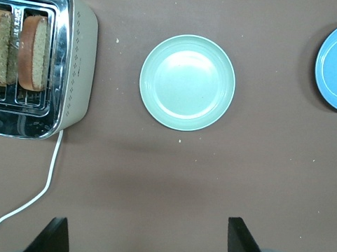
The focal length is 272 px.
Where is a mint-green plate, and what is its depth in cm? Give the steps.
Pixel: (187, 82)
Edge pixels: (139, 83), (235, 83)
Apparent size = 235 - 139 = 96 px
Real size ≈ 20.1 cm
Depth = focal length · real size / apparent size = 272 · 20.1 / 96 = 57.0 cm
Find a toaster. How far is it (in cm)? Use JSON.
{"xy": [80, 61], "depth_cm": 45.9}
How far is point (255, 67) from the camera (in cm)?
58.8
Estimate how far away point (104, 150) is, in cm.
60.8
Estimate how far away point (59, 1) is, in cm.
38.6
